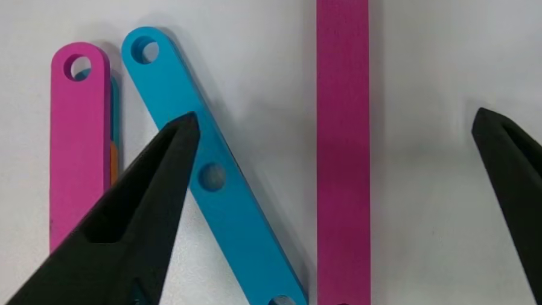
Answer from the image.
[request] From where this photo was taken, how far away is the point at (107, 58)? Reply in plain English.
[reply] I'd estimate 0.143 m.
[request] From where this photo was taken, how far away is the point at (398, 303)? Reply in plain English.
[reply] I'd estimate 0.132 m.
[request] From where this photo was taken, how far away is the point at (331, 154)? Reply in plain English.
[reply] I'd estimate 0.130 m.
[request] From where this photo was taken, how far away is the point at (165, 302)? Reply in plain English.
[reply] I'd estimate 0.145 m.
